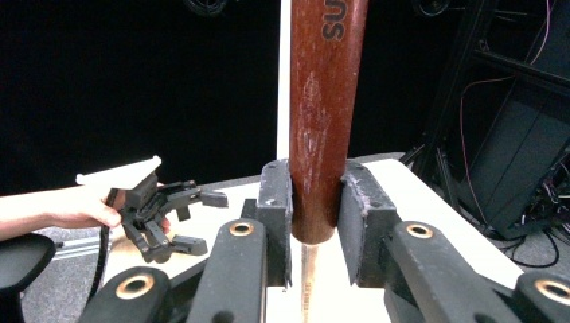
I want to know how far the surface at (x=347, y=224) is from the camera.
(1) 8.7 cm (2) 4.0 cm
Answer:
(1) 8.7 cm
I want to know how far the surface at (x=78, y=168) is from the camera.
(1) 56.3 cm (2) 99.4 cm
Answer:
(2) 99.4 cm
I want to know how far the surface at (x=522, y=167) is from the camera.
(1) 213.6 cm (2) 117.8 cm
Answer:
(2) 117.8 cm
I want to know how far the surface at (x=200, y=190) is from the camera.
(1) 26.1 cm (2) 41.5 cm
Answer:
(2) 41.5 cm
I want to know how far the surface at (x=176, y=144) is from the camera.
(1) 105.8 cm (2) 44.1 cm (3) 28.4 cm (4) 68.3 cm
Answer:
(1) 105.8 cm
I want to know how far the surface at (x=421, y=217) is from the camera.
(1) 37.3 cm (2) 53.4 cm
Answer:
(2) 53.4 cm
